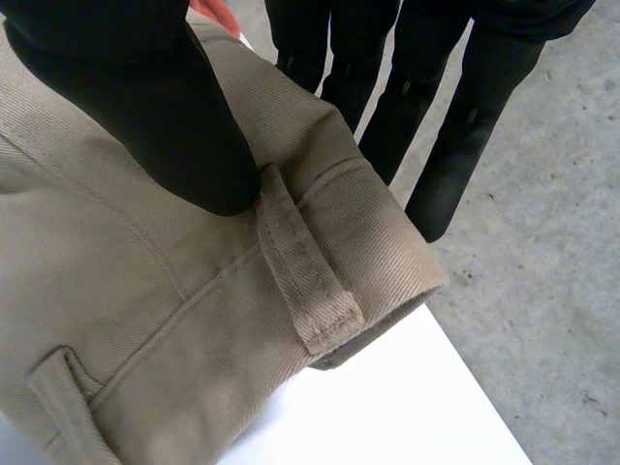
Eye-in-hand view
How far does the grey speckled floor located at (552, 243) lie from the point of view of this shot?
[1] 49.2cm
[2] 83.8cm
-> [1] 49.2cm
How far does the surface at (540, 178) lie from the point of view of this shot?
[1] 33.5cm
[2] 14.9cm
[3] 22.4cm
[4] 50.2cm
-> [4] 50.2cm
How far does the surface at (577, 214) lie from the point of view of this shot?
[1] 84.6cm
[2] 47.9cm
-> [2] 47.9cm
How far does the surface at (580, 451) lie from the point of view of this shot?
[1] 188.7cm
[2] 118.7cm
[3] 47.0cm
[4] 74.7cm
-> [3] 47.0cm
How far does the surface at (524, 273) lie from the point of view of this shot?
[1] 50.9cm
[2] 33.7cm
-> [1] 50.9cm
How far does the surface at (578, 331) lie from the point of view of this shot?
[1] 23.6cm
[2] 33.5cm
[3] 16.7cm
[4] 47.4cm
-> [4] 47.4cm
